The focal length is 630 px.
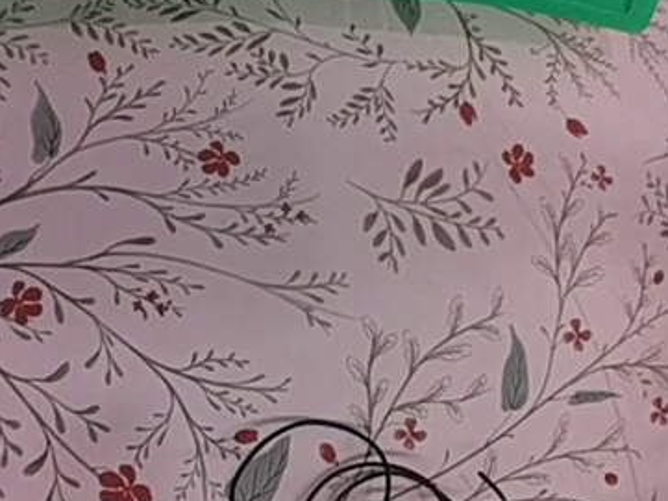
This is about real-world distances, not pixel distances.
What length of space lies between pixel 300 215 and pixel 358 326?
0.05m

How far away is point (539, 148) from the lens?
10.62 inches

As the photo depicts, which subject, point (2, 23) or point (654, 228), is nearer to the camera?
point (2, 23)

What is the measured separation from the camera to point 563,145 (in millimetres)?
273

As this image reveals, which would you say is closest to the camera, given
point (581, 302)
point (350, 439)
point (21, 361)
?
point (21, 361)

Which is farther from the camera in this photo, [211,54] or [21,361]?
[211,54]

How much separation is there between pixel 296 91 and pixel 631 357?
18.9 cm

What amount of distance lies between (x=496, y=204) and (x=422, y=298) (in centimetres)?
5.3

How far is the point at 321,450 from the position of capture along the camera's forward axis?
226mm

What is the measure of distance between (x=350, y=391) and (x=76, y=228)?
11.8 cm

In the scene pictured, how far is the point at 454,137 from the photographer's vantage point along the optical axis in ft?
0.85

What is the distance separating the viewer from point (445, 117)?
0.855 ft

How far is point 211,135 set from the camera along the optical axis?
0.24m

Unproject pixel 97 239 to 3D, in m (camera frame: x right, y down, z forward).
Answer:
(-0.086, -0.004, 0.220)

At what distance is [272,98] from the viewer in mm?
244

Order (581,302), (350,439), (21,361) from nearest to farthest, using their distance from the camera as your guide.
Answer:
(21,361)
(350,439)
(581,302)

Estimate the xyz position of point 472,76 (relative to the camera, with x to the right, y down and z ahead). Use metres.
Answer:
(0.061, -0.077, 0.268)

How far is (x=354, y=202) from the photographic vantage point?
24.5 centimetres

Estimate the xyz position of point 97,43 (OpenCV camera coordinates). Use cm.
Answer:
(-9.5, -8.2, 23.1)

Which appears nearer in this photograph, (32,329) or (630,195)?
(32,329)

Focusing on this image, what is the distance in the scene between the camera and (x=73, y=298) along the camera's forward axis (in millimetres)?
214

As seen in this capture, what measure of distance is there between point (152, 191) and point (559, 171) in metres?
0.17

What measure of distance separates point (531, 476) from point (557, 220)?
0.366 ft
